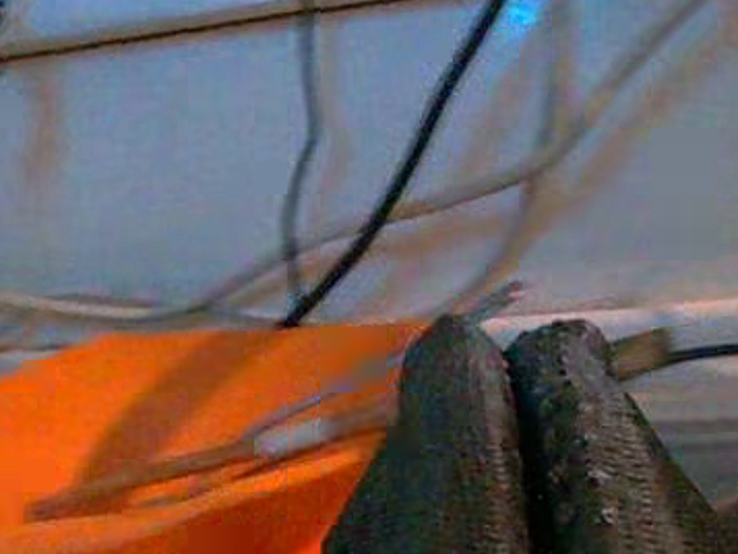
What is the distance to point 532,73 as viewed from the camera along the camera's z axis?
14.78 inches

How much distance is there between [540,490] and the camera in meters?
0.070

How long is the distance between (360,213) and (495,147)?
7.3 cm

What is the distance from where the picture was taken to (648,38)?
36.0 cm

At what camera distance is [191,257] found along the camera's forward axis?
444 mm

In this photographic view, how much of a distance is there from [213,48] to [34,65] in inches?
3.95

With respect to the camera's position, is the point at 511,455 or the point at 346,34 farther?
the point at 346,34

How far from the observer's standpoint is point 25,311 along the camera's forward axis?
0.477 metres

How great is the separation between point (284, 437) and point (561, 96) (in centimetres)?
21.9

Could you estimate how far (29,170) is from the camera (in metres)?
0.462

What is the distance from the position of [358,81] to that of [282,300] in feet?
0.379

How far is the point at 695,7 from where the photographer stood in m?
0.351

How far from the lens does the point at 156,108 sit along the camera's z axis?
1.420 ft

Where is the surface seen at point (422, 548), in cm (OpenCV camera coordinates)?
(0.4, 2.0, 6.1)

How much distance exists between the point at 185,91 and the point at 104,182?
6.8 centimetres

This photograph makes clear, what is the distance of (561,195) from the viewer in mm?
391

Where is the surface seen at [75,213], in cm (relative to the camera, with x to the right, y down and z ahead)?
(-15.5, -3.4, 46.0)

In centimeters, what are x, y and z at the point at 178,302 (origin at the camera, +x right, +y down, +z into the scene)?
(-9.8, 1.3, 44.7)

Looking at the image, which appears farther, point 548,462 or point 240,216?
point 240,216

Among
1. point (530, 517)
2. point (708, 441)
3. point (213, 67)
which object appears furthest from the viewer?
point (213, 67)

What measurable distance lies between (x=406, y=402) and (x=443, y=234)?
33.3cm

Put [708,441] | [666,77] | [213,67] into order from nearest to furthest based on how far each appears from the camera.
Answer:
[708,441]
[666,77]
[213,67]

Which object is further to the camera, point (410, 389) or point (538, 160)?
point (538, 160)
